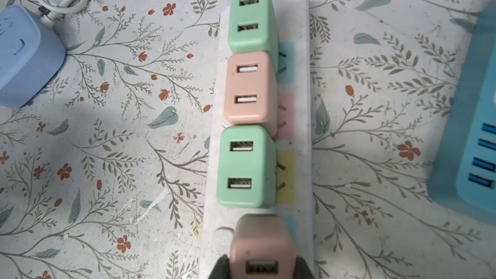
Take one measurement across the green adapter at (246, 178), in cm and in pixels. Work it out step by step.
True size: about 3.9 cm
Endpoints: (246, 125), (246, 207)
Size in pixels = 207 - 125 = 82 px
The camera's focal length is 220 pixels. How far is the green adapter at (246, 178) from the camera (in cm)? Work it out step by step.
Distance = focal length * true size / size in pixels = 220 * 3.9 / 82 = 10.5 cm
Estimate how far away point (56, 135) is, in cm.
23.9
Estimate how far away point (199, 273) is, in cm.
14.7
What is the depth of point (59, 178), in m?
0.226
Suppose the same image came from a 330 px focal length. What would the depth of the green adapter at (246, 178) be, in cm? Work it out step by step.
Distance = focal length * true size / size in pixels = 330 * 3.9 / 82 = 15.7 cm
